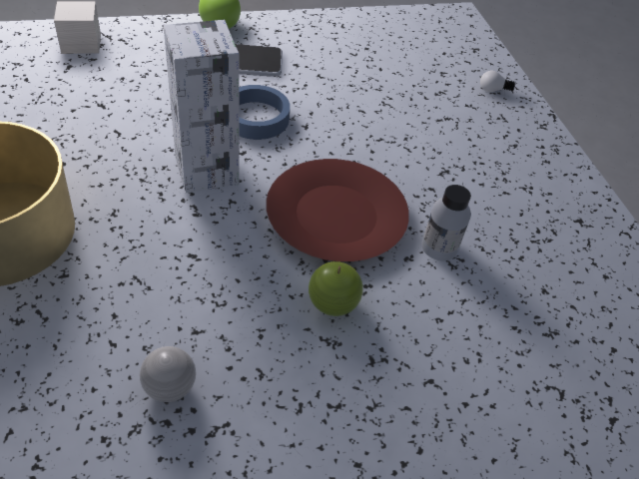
Measured from the camera, is the ball seen at (x=168, y=374) farther than the block seen at (x=77, y=27)?
A) Yes
B) No
-> B
Which is closer to where the photo was taken from, the spot at (x=164, y=99) or the box seen at (x=204, y=103)?
A) the box seen at (x=204, y=103)
B) the spot at (x=164, y=99)
-> A
dist the ball seen at (x=168, y=374) to the block seen at (x=77, y=27)?
A) 0.622 meters
B) 0.305 meters
-> A
Is the spot at (x=581, y=173) less than 2 meters from the camera?
A) Yes
B) No
-> A
From the camera, how far is the bulb seen at (x=495, y=82)?
A) 1.030 meters
B) 4.683 meters
C) 2.197 meters
-> A
Which sits closer to the camera, the spot at (x=298, y=166) or the spot at (x=327, y=321), in this frame?
A) the spot at (x=327, y=321)
B) the spot at (x=298, y=166)
-> A
depth of the spot at (x=328, y=379)
A) 0.329 meters
B) 2.915 meters
C) 1.409 meters
D) 0.681 meters
-> D
Depth of the spot at (x=564, y=445) from the viewer?
A) 0.337 meters
B) 0.173 meters
C) 0.656 meters
-> C
